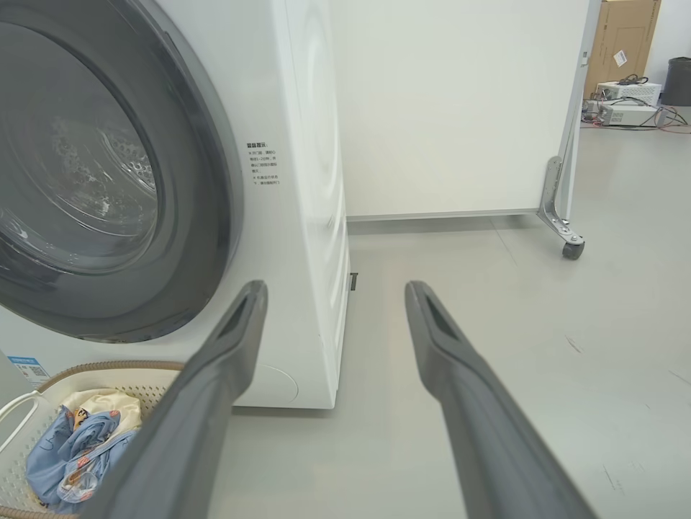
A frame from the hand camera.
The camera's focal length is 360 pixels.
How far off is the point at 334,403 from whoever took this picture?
Close to 577 mm.
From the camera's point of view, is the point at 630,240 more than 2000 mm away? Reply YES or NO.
NO
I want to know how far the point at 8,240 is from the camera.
I'd say 437 mm.
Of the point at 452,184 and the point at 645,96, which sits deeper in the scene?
I think the point at 645,96.
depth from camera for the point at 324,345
I'd say 511 mm.
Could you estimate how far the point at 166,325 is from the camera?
The camera is 437 mm from the point at 166,325.
